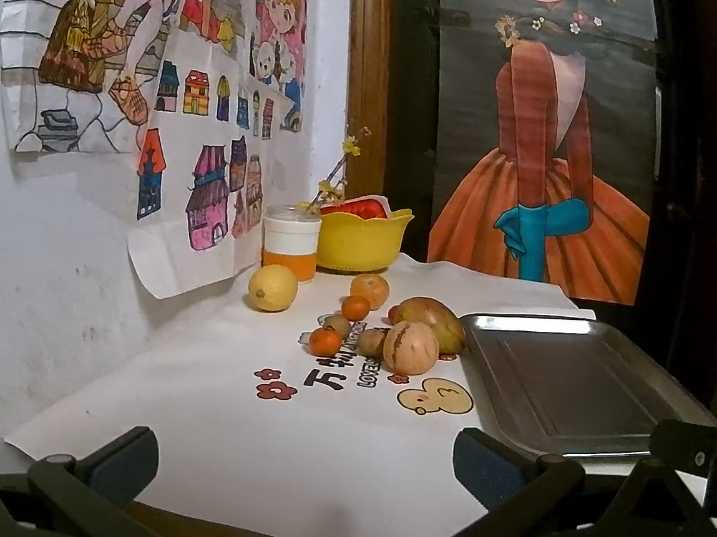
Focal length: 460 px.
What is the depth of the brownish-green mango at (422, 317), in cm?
44.8
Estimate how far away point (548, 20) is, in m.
0.85
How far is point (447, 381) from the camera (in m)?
0.38
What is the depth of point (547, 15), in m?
0.85
